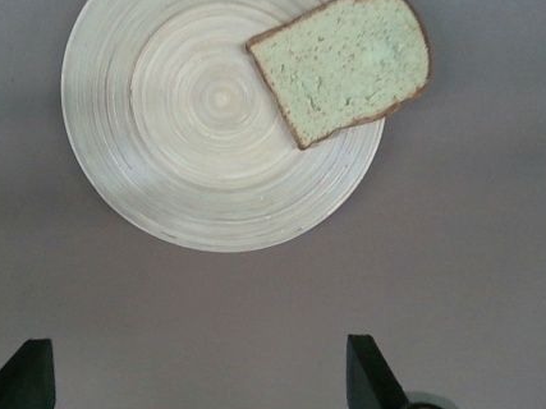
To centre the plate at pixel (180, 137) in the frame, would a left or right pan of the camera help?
left
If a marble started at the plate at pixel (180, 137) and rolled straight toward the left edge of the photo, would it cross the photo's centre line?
no
